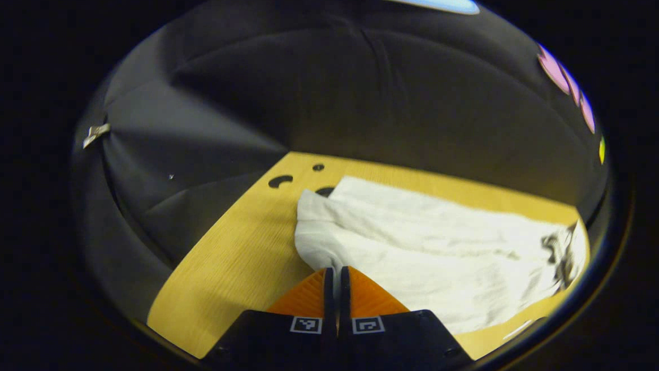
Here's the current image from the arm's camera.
The difference in camera distance, the cuffs at column 280, row 180 minus the trousers at column 429, row 254, is 144 millimeters.
The difference in camera distance, the spot at column 304, row 123 minus the spot at column 280, row 258, is 112 millimeters.
The difference in camera distance, the spot at column 398, row 90 minus the spot at column 358, row 264, is 36 millimeters.
The difference in camera distance, the spot at column 443, row 93 minus the spot at column 432, row 274, is 31 millimeters.
